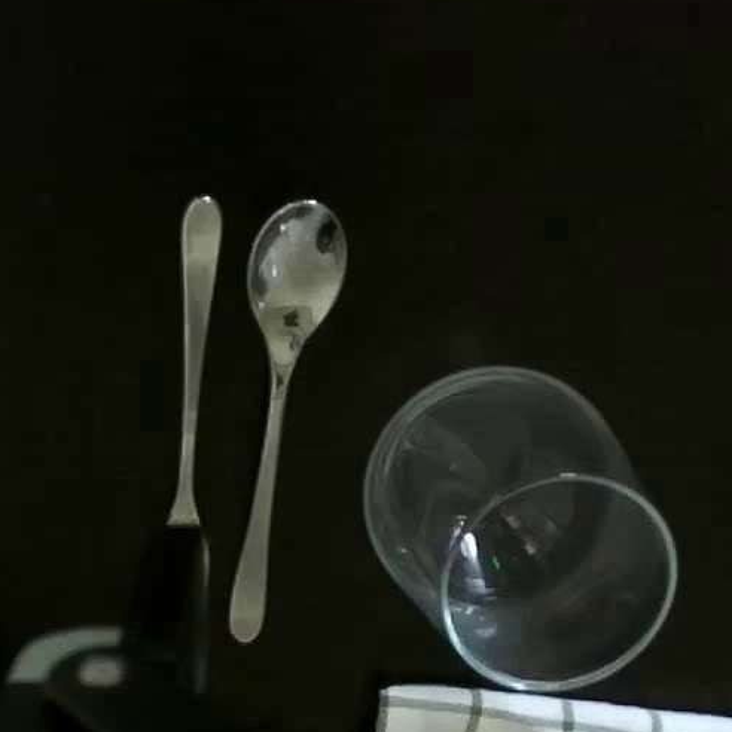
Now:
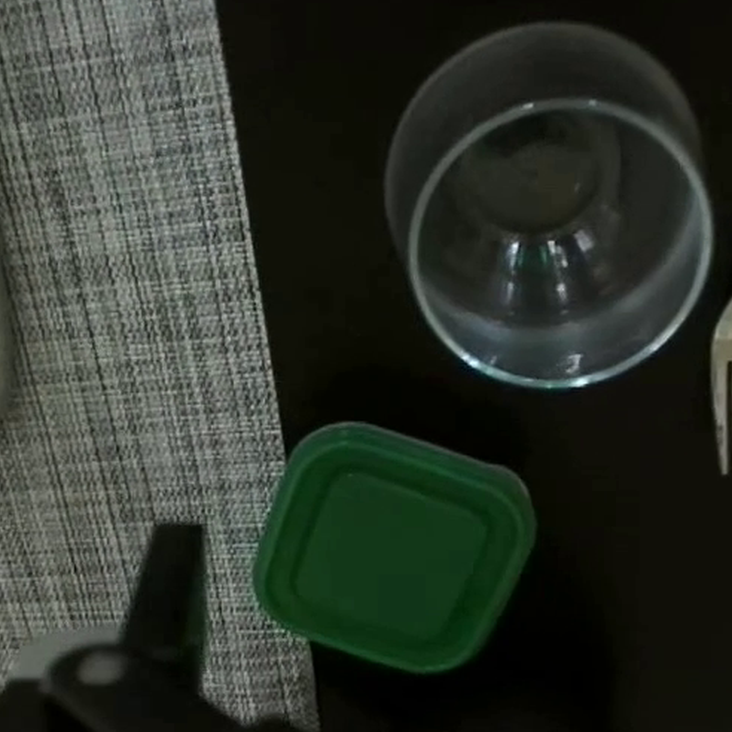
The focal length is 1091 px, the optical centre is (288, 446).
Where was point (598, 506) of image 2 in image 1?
hidden
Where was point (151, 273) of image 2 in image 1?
out of view
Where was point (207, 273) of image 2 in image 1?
out of view
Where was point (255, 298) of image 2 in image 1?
out of view
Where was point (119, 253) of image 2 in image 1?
out of view
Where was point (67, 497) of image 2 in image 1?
out of view
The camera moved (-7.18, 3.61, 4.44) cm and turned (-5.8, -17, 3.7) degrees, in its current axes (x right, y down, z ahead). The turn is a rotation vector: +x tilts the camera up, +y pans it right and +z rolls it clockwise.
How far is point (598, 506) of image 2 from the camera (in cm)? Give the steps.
Same point in image 1: hidden, so can't triangulate
Depth by eye ≈ 40.9 cm
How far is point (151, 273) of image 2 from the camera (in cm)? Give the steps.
Same point in image 1: out of view, so can't triangulate
Depth by eye ≈ 39.4 cm
